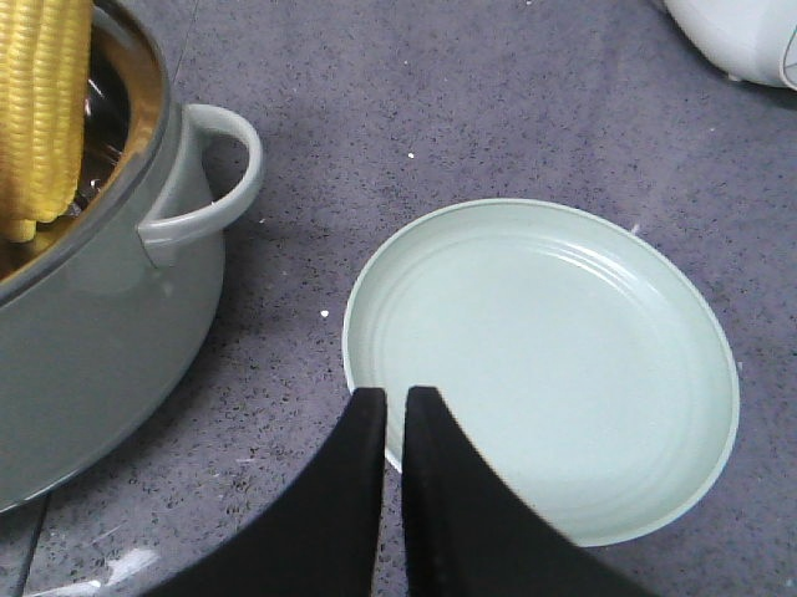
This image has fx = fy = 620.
Q1. Horizontal alignment with the cob at [45, 34] requires moving which way, left or right?
A) left B) right
A1. A

Q2. In the direction the fingers point, how far is the white plate at [574, 353] ahead of the jaws?
A) 19.9 cm B) 14.1 cm C) 28.2 cm
A2. A

Q3. Test item: indicate whether the white plate at [574, 353] is located left or right of the gripper.
A) right B) left
A3. A

Q4. Teleop check — nudging the hand 10 cm forward, would it still be short of the cob at [45, 34]?
A) Yes B) No
A4. A

